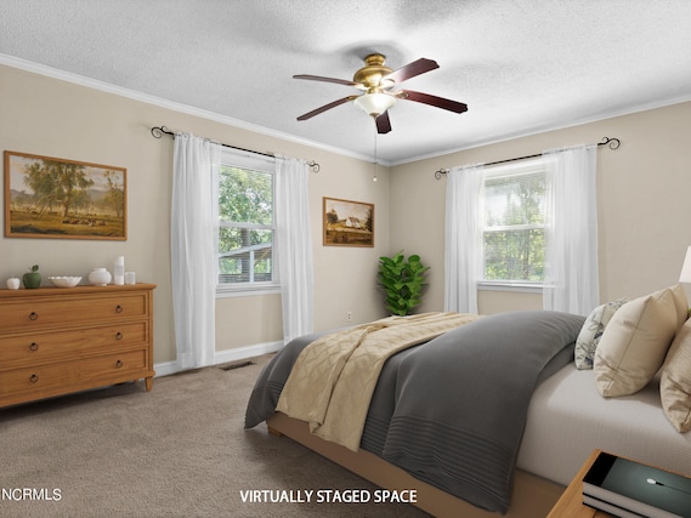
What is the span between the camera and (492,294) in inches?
199

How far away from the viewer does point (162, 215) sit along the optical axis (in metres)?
3.85

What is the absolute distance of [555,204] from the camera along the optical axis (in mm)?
4444

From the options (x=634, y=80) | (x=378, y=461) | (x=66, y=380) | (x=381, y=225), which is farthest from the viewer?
(x=381, y=225)

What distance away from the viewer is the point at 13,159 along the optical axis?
3.04 m

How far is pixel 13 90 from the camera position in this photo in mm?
3042

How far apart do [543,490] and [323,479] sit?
105 cm

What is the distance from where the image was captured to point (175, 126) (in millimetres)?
3946

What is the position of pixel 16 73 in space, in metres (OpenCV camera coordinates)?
(-2.57, -1.45, 3.05)

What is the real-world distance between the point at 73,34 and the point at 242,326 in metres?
3.02

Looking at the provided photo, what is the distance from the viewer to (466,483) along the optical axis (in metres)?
1.47

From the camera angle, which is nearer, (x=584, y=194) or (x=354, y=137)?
(x=584, y=194)

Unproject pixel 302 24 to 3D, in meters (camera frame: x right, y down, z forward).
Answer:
(-0.28, -1.55, 2.60)

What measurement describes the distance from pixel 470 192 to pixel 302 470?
4120mm

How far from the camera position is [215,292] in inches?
165

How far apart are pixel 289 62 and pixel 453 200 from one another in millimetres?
3016

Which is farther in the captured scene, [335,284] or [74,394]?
[335,284]

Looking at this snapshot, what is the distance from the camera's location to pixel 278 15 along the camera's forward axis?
8.20 feet

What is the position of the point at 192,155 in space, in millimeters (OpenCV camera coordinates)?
(-1547, -1044, 3968)

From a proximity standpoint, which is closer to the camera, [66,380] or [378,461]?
[378,461]

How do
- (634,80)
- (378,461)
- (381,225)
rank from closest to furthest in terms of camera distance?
1. (378,461)
2. (634,80)
3. (381,225)

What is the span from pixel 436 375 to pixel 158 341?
3075 millimetres

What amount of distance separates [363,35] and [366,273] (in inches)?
143
